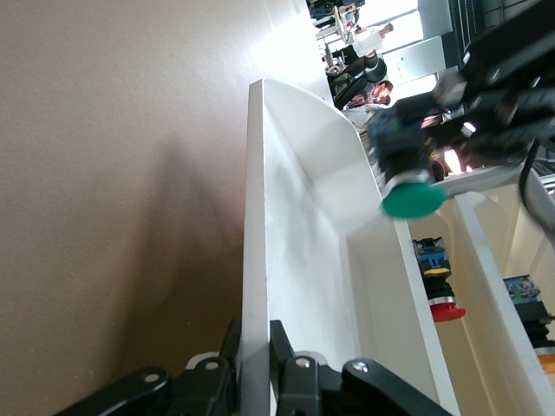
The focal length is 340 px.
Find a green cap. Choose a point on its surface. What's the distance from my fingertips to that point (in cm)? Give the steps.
Where the fingertips would meet: pixel (259, 338), depth ≈ 16.4 cm
Green cap: pixel (414, 198), depth ≈ 26.2 cm
Forward = object depth - fingertip depth = 26.2 - 16.4 = 9.8 cm
Right of the fingertips ≈ 11.6 cm
Down from the fingertips ≈ -7.3 cm
Distance = √(forward² + right² + down²) = √(9.8² + 11.6² + (-7.3)²) = 16.8 cm
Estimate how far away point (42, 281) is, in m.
0.149
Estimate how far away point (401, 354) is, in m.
0.310
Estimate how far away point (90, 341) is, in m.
0.164
